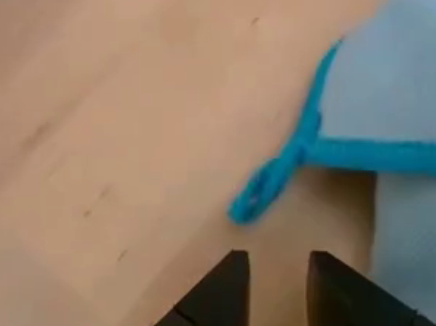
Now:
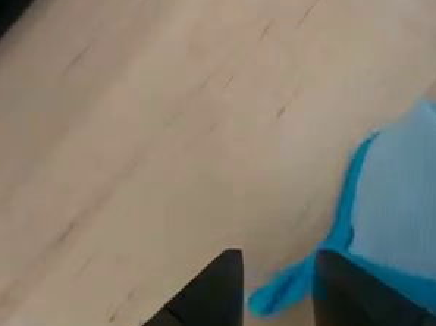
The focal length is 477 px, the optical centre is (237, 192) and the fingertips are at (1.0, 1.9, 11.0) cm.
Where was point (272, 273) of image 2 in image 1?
[248, 169]
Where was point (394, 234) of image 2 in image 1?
[370, 109]
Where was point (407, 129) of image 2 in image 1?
[386, 13]
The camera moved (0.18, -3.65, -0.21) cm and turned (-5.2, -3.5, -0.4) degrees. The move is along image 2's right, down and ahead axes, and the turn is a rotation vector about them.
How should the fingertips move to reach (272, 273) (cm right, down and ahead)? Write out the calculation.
Match in image 1: (248, 169)
Lens distortion: small
Without the rotation = (248, 169) rotated by (5.2, 3.5, 0.4) degrees = (278, 125)
Parallax in y = 125 - 273 = -148 px
Pixels from centre = 125 - 192 = -67 px
Depth = (focal length * move down - pixels from centre * move ahead) / parallax = (477 * (-3.65) - (-67) * (-0.21)) / (-148) = (-1741.05 - 14.07) / (-148) = -1755.12 / (-148) = 11.9 cm
Right of the camera = (x - centre x) * depth / focal length = (272 - 237) * 11.9 / 477 = 0.9 cm
Down from the camera = (y - centre y) * depth / focal length = (273 - 192) * 11.9 / 477 = 2.0 cm
Offset = (right, down, depth) - fingertips = (0.9, 2.0, 11.9) - (1.0, 1.9, 11.0) = (-0.1, 0.1, 0.9) cm
Is that point where the fingertips would close? maybe
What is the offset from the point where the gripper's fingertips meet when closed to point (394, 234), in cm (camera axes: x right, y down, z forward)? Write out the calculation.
Match in image 1: (370, 109)
Lens distortion: small
Without the rotation = (370, 109) rotated by (5.2, 3.5, 0.4) degrees = (406, 63)
Parallax in y = 63 - 234 = -171 px
Pixels from centre = 63 - 192 = -129 px
Depth = (focal length * move down - pixels from centre * move ahead) / parallax = (477 * (-3.65) - (-129) * (-0.21)) / (-171) = (-1741.05 - 27.09) / (-171) = -1768.14 / (-171) = 10.3 cm
Right of the camera = (x - centre x) * depth / focal length = (394 - 237) * 10.3 / 477 = 3.4 cm
Down from the camera = (y - centre y) * depth / focal length = (234 - 192) * 10.3 / 477 = 0.9 cm
Offset = (right, down, depth) - fingertips = (3.4, 0.9, 10.3) - (1.0, 1.9, 11.0) = (2.4, -1.0, -0.7) cm
Is that point where the fingertips would close? maybe
